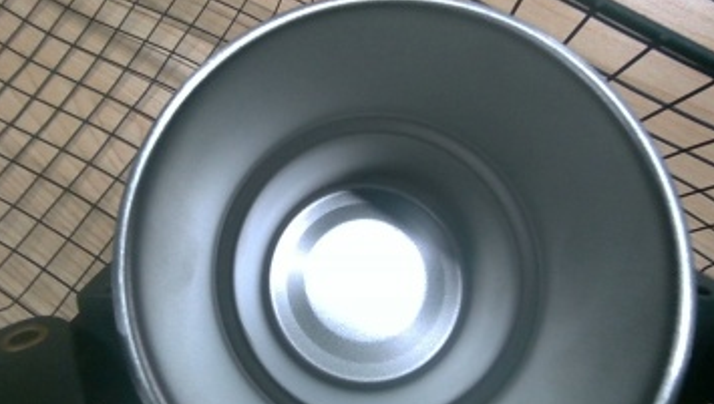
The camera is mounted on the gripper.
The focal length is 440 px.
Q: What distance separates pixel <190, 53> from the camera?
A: Depth: 16.5 centimetres.
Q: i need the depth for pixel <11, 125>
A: It's roughly 16.0 centimetres from the lens.
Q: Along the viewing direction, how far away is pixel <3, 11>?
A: I'd say 17.2 centimetres.
